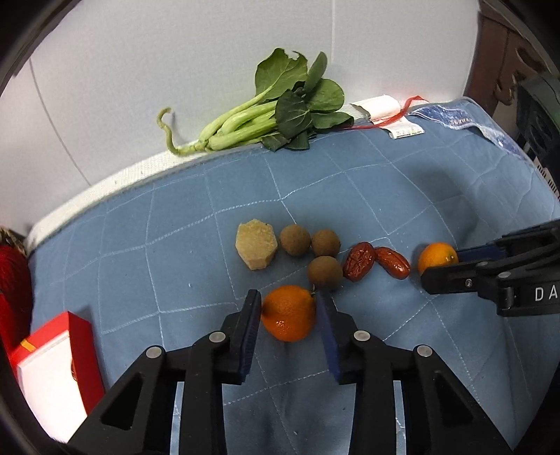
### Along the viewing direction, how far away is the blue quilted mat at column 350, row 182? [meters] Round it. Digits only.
0.18

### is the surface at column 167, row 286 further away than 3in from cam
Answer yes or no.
Yes.

